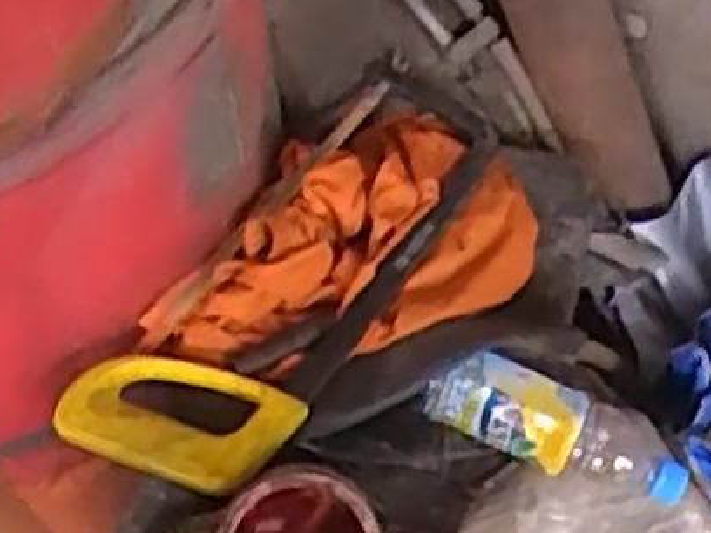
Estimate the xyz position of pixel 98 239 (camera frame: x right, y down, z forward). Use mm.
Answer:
(-166, -17, 845)

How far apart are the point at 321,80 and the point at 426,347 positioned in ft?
0.924

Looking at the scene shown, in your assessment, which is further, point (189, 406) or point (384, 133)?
point (384, 133)

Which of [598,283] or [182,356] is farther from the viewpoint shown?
[598,283]

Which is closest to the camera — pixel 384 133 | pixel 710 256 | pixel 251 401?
pixel 251 401

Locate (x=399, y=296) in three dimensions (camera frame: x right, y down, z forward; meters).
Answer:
(0.032, 0.022, 0.908)

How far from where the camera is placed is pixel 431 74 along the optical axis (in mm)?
1063

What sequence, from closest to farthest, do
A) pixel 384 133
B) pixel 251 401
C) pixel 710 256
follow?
1. pixel 251 401
2. pixel 384 133
3. pixel 710 256

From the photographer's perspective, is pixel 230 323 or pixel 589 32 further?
pixel 589 32

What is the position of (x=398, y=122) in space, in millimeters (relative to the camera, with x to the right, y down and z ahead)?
(34, -114, 1015)

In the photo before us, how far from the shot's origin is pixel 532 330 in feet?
3.048

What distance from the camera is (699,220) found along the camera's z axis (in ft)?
3.705

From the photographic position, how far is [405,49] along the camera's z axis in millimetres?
1072

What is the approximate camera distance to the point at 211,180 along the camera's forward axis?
0.906m

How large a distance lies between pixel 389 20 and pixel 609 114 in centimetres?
20.2

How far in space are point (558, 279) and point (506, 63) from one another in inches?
7.52

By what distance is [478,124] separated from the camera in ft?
3.450

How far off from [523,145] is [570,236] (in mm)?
91

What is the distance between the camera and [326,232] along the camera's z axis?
94.4 cm

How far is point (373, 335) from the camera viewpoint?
2.954ft

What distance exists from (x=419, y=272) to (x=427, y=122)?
15.6 cm

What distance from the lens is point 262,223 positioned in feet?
3.034

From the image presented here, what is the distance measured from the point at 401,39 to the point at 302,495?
1.361ft
